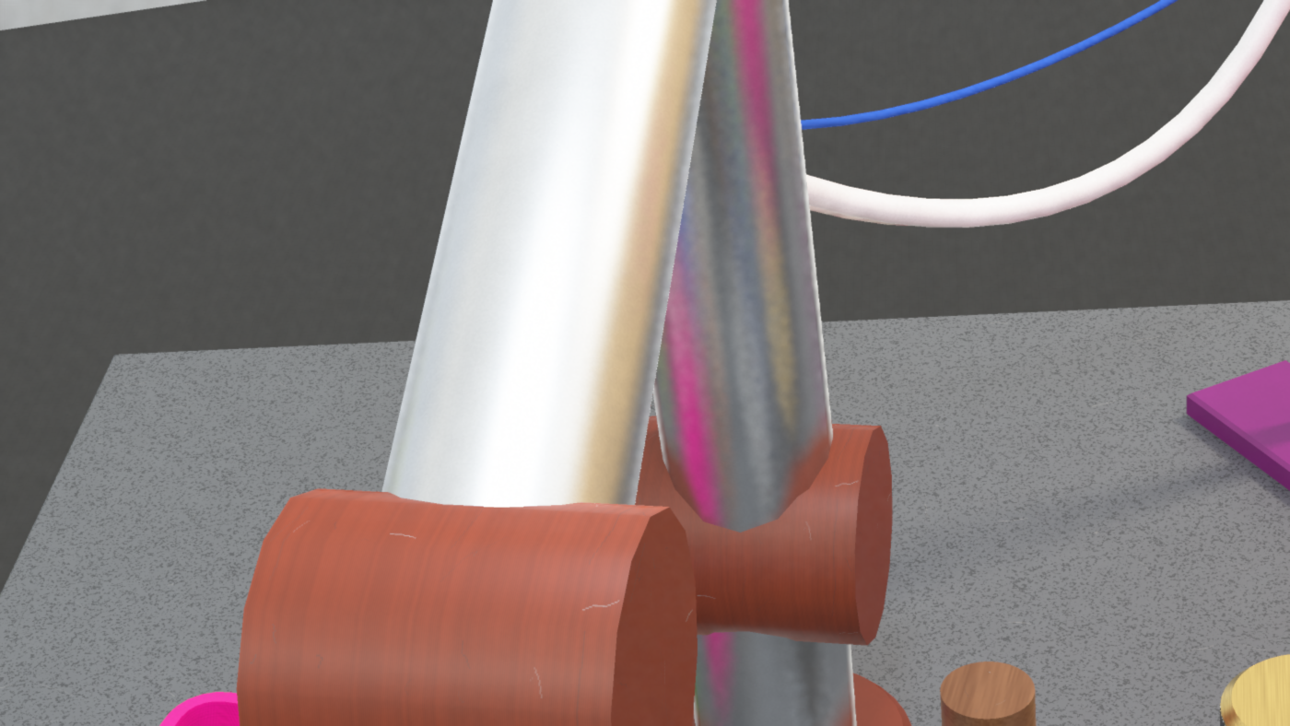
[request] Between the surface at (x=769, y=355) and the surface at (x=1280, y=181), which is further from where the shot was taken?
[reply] surface at (x=1280, y=181)
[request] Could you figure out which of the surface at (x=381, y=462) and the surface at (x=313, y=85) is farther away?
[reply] surface at (x=313, y=85)
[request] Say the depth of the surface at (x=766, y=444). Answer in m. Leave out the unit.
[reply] 1.06
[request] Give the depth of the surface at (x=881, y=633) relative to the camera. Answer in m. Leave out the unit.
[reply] 1.30
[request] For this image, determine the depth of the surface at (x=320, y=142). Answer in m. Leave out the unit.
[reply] 3.29
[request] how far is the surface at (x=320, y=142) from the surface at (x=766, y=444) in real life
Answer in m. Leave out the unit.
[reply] 2.29
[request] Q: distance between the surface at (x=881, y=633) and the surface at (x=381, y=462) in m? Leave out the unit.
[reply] 0.32
